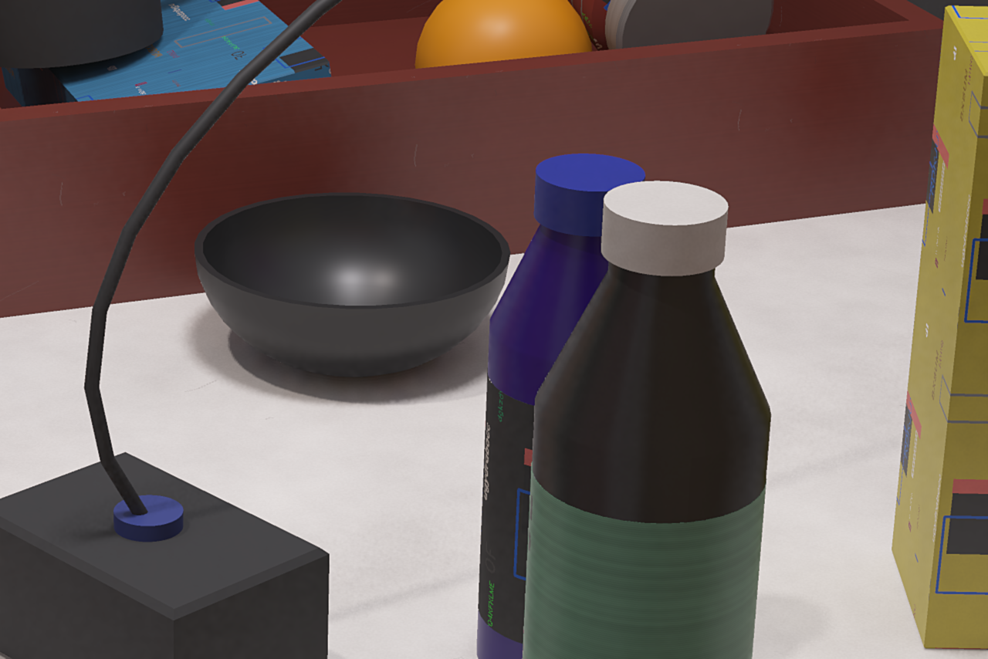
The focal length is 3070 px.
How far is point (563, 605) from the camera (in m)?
0.76
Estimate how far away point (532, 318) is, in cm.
84.0
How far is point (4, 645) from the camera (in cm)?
88.2
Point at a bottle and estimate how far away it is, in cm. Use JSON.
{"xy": [649, 451], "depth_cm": 73.6}
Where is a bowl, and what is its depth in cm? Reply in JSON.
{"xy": [351, 271], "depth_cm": 113.2}
